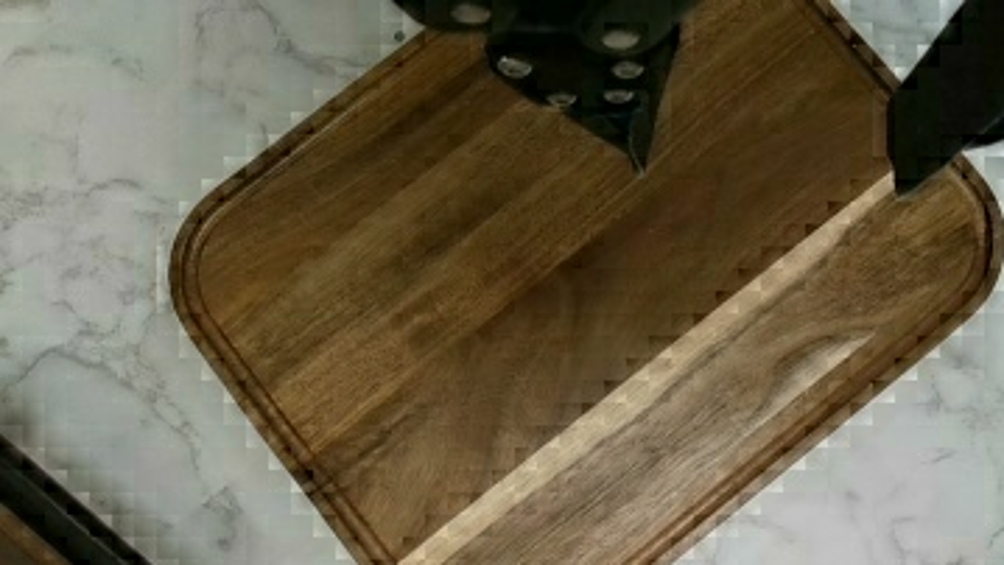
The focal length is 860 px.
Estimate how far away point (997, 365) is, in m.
0.48
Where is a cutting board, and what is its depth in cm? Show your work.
Position in the image: (532, 342)
Edges: (306, 487), (857, 37)
Apparent span = √((857 − 306)² + (487 − 37)²) = 711 px
Real span ≈ 39.0 cm
Depth = focal length × real span ÷ apparent span = 860 × 39.0 ÷ 711 = 47.2 cm
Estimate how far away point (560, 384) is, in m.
0.46
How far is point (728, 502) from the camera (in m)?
0.46
